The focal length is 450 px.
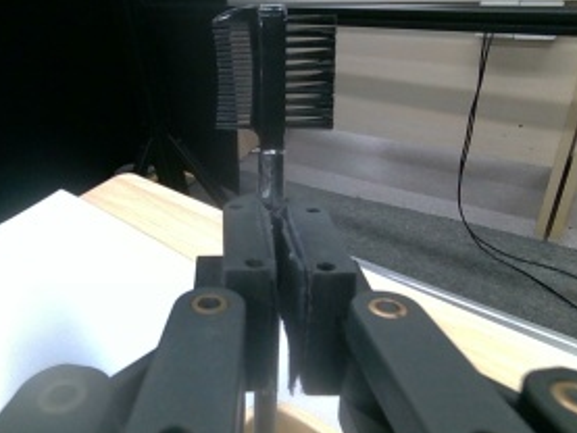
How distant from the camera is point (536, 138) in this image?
1299mm

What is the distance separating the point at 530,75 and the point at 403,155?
0.690 m

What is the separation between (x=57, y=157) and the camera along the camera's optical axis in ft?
3.679

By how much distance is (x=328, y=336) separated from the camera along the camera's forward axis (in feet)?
0.256

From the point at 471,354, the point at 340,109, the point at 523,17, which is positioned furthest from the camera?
the point at 340,109

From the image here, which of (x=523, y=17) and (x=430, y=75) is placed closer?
(x=523, y=17)

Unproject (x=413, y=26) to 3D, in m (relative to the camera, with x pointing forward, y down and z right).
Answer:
(0.898, -0.368, 0.237)

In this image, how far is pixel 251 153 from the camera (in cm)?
203.7

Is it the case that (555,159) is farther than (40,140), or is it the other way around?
(555,159)

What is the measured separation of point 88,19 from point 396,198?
3.783 feet

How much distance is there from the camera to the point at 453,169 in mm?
1764

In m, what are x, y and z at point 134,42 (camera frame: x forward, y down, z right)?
(1.135, -0.457, -0.404)

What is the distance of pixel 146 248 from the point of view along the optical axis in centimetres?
46.7

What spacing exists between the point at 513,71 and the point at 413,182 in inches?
22.38

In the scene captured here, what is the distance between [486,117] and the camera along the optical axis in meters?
1.328

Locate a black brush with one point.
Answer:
(273,67)

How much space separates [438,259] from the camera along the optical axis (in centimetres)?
143.3

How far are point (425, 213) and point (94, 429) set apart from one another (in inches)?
64.44
